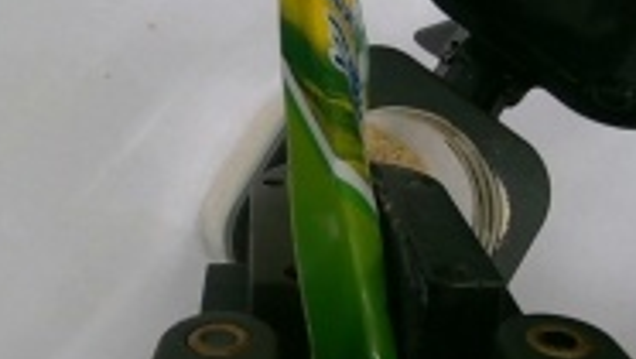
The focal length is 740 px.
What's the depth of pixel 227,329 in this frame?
Around 3.1 inches.
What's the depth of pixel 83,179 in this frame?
Around 9.9 inches.
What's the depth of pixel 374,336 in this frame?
Around 3.3 inches.
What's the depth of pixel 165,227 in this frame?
Around 10.3 inches.
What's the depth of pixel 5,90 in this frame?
Around 9.7 inches.
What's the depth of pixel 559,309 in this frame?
Around 12.0 inches.
